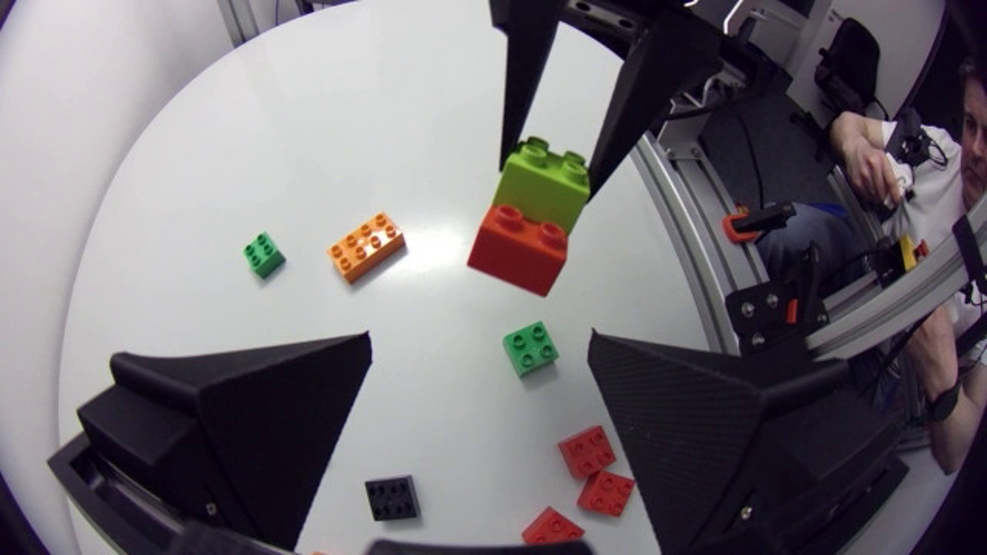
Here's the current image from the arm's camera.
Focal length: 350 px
the dark green square brick width, estimated: 32 millimetres
depth reading for the dark green square brick: 248 millimetres
